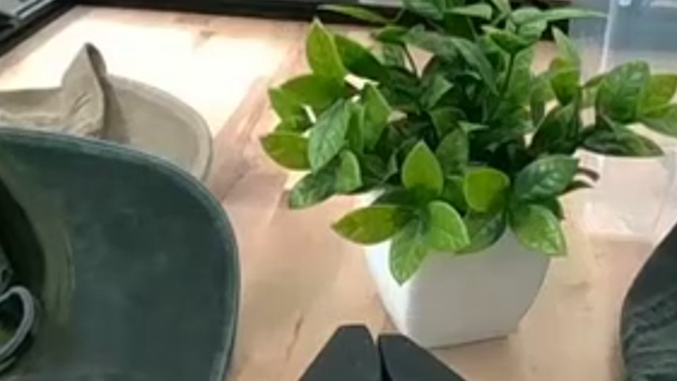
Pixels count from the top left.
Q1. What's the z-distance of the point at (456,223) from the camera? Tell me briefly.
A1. Looking through the camera, the point at (456,223) is about 10.5 inches away.

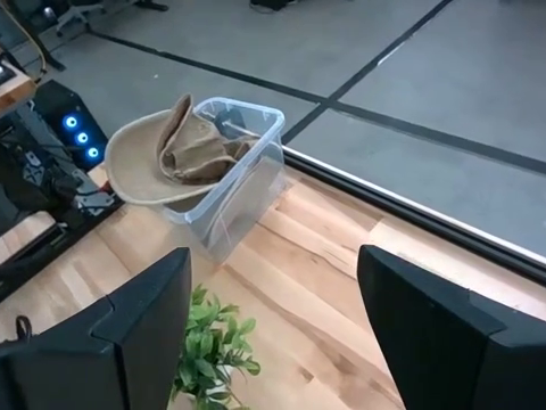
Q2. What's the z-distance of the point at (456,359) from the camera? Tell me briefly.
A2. Looking through the camera, the point at (456,359) is about 2.7 inches away.

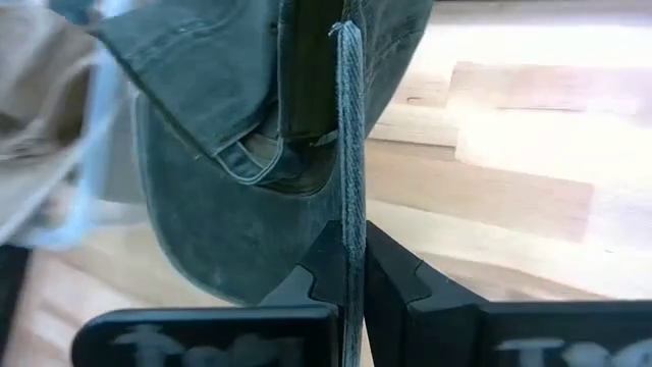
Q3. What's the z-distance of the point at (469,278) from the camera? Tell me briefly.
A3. Looking through the camera, the point at (469,278) is about 10.1 inches away.

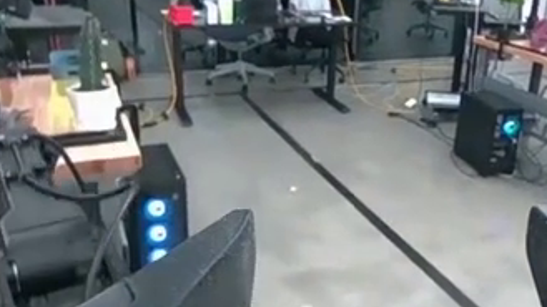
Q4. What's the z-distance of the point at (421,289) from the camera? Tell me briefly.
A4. Looking through the camera, the point at (421,289) is about 96.4 inches away.

